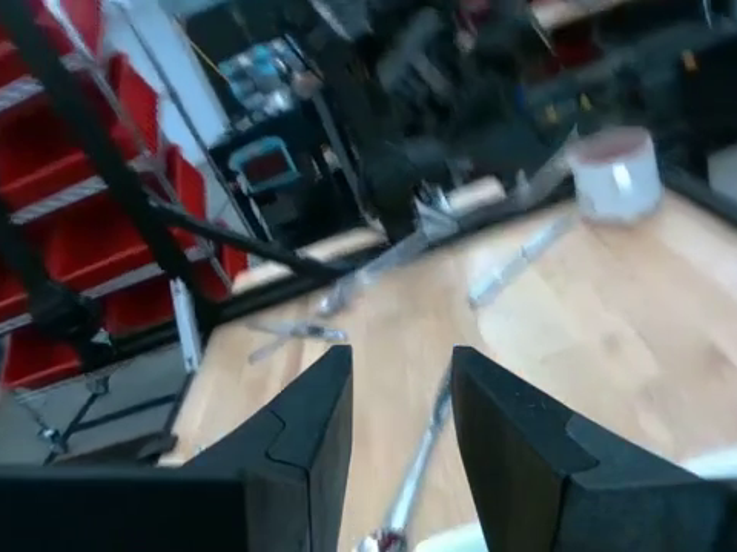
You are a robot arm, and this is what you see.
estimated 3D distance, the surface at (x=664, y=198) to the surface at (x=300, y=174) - 100in
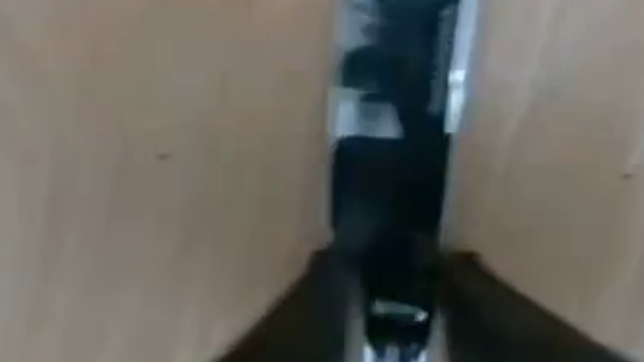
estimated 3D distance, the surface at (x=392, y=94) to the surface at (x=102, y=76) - 1in
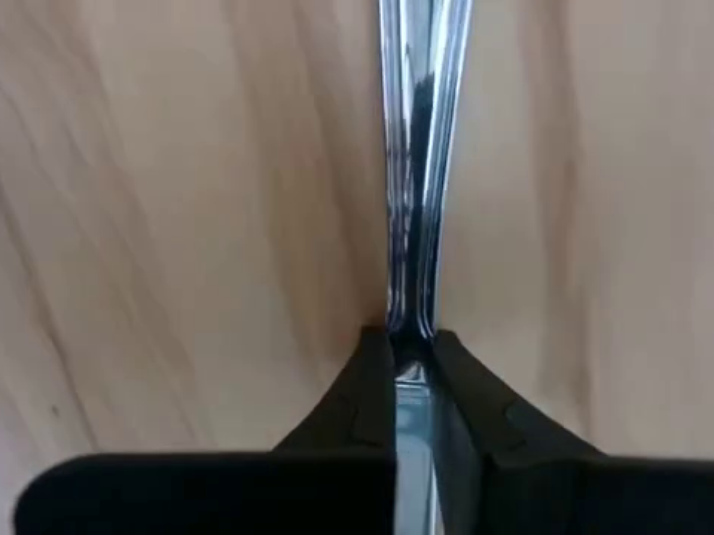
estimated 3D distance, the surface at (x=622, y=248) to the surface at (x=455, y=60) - 2in
